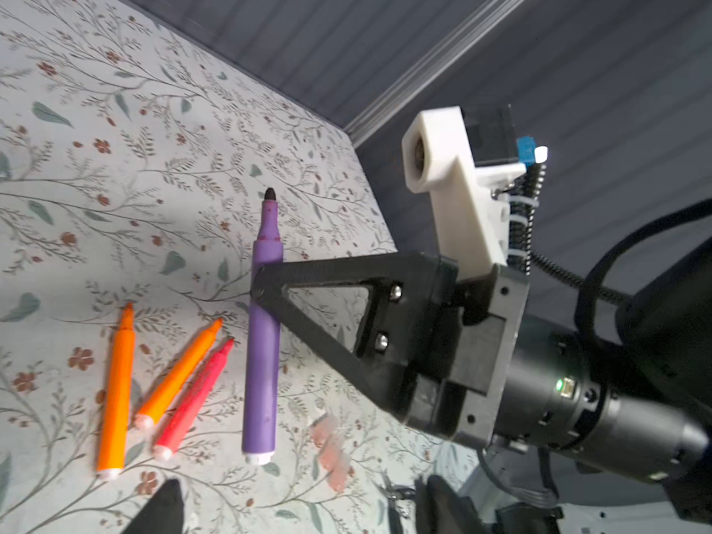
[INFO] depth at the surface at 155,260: 325 mm
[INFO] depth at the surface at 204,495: 269 mm
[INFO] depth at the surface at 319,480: 371 mm
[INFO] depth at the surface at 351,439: 438 mm
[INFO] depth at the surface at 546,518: 428 mm
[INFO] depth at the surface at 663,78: 686 mm
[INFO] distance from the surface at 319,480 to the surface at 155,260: 263 mm
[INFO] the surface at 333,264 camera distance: 170 mm
